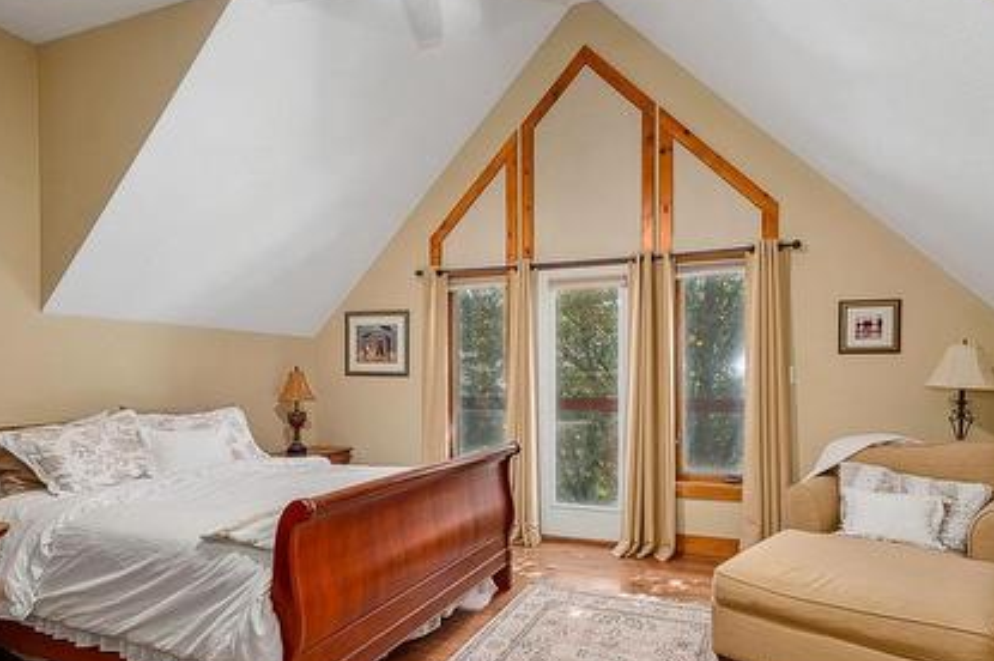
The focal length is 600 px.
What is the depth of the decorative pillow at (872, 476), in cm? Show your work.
Edge pixels: (837, 473), (900, 479)
True size ≈ 31.0 cm
Size in the image = √((900 − 837)² + (479 − 473)²) = 63 px
Distance from the camera = focal length × true size ÷ size in the image = 600 × 31.0 ÷ 63 = 295.2 cm
